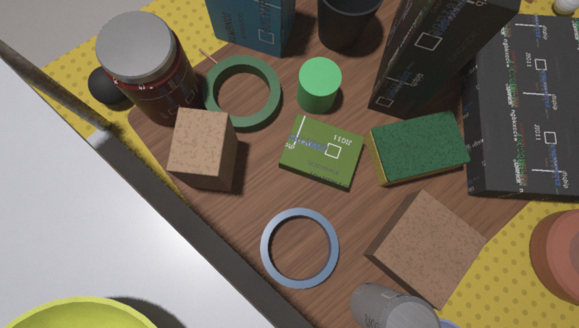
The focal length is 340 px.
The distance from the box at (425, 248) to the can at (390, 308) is 11.8 cm.
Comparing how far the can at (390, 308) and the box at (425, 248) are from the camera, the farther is the box.
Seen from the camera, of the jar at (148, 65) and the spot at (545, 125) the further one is the spot at (545, 125).
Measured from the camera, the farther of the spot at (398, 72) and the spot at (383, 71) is the spot at (383, 71).
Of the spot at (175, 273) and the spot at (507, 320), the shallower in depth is the spot at (175, 273).
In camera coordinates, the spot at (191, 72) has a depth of 41.0 cm.
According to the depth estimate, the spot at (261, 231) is 43.4 cm from the camera.
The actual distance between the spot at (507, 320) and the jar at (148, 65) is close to 50.5 cm.
